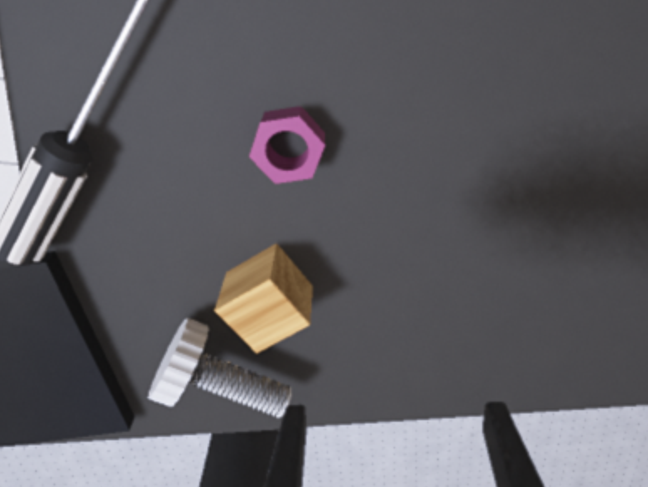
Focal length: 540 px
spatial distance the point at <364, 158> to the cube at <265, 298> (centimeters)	7.1
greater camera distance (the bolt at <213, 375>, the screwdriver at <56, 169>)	bolt
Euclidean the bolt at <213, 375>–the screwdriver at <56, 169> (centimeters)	11.2
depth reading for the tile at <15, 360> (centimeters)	26.9
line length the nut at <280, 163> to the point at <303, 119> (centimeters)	2.2
